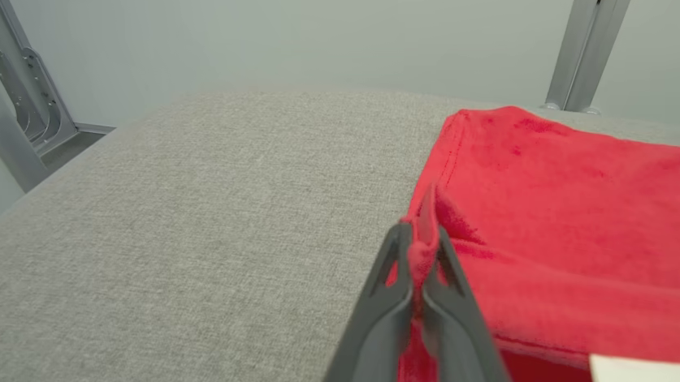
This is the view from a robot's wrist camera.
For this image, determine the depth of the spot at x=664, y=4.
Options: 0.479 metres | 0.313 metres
0.479 metres
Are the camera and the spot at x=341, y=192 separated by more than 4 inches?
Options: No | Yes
Yes
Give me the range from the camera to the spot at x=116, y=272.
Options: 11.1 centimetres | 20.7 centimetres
20.7 centimetres
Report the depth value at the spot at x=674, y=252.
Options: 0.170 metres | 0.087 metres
0.170 metres
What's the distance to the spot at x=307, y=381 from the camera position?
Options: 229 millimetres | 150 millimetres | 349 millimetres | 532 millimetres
150 millimetres
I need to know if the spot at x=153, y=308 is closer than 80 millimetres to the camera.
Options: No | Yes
No
